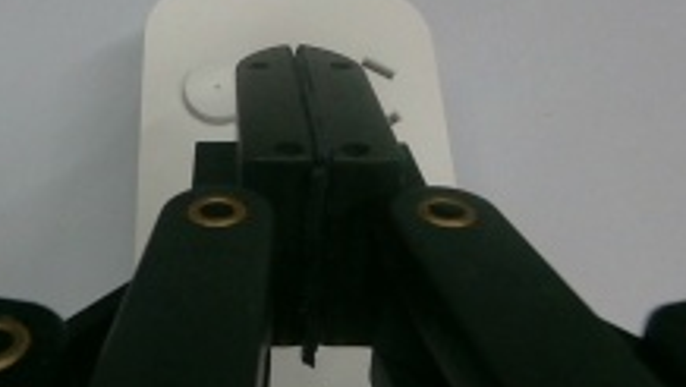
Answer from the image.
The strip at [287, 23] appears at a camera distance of 163mm.
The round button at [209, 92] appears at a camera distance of 151mm.
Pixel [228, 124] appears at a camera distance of 151mm.
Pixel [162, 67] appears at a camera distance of 153mm.
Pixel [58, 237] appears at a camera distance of 161mm.
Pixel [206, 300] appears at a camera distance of 64mm.
